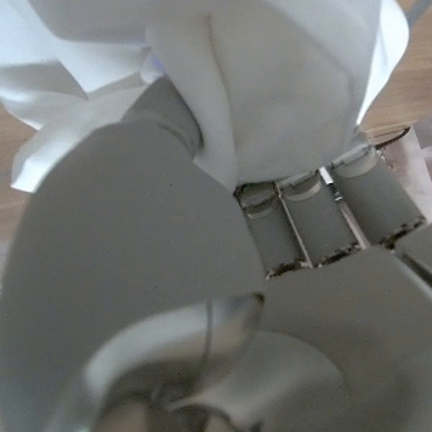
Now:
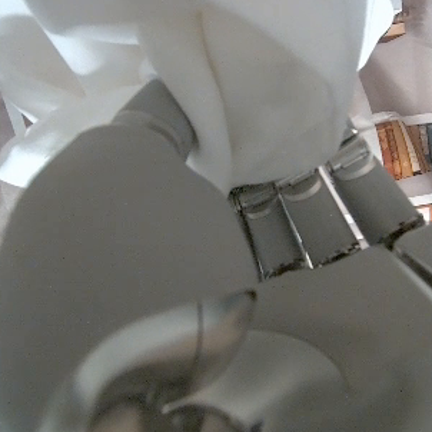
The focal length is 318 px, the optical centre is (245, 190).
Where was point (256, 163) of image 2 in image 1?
moved
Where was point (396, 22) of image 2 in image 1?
hidden
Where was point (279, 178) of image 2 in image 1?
moved
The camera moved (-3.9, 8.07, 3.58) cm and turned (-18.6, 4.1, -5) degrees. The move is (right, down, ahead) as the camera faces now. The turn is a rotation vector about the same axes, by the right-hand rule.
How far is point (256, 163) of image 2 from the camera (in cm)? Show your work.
In image 1: it moved, so can't triangulate
Depth by eye ≈ 10.6 cm
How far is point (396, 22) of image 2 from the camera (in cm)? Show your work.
In image 1: hidden, so can't triangulate
Depth by eye ≈ 63.5 cm
